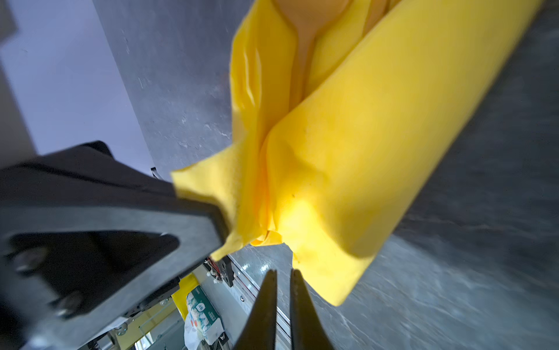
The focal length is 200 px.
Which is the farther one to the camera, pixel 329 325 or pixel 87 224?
pixel 329 325

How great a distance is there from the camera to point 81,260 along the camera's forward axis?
78 millimetres

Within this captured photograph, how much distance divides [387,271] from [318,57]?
0.11m

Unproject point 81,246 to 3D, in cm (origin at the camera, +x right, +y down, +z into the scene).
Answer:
(-8.0, 2.9, 7.8)

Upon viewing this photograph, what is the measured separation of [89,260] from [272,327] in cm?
7.8

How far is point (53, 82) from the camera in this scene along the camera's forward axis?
394 mm

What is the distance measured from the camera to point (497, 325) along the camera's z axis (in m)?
0.08

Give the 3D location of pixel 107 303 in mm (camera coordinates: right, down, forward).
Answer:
(-66, 48, 74)

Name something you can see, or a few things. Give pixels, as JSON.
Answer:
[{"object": "roll", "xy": [362, 152]}]

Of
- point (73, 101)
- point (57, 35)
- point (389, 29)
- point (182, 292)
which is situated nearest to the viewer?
point (389, 29)

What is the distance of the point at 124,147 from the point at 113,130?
4.3 centimetres

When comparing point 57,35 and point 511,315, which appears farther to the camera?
point 57,35

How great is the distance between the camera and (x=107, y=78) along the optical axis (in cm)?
43.4

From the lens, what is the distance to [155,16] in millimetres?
201

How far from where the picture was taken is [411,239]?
9.1 centimetres

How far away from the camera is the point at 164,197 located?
0.07 meters

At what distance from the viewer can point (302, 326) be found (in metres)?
0.06

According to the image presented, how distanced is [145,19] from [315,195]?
276 mm
